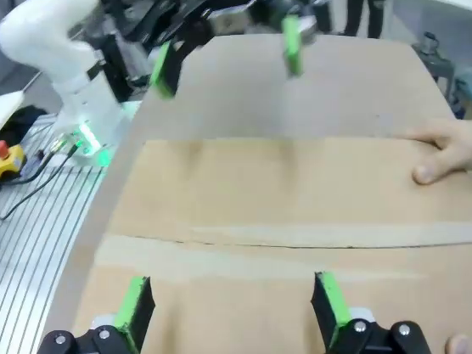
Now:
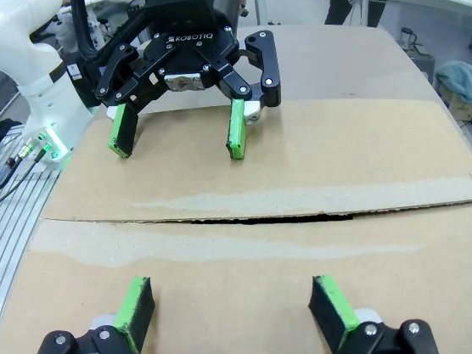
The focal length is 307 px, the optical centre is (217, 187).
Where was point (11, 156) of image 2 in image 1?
[40, 148]
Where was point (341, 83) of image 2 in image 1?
[371, 103]
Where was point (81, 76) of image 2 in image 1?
[105, 62]
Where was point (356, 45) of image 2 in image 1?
[384, 61]
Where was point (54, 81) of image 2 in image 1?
[90, 79]
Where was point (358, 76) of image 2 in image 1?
[386, 96]
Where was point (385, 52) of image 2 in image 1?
[412, 70]
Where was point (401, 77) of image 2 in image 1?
[425, 99]
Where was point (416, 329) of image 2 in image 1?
on the gripper
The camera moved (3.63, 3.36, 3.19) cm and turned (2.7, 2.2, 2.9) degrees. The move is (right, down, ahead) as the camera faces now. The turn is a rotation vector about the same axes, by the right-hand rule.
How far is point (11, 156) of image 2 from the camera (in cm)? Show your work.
Match in image 1: (40, 148)
Lens distortion: too large to triangulate
Depth by eye: about 70.0 cm
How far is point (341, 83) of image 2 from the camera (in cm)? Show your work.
Match in image 1: (371, 103)
Lens distortion: too large to triangulate
Depth by eye: about 44.8 cm
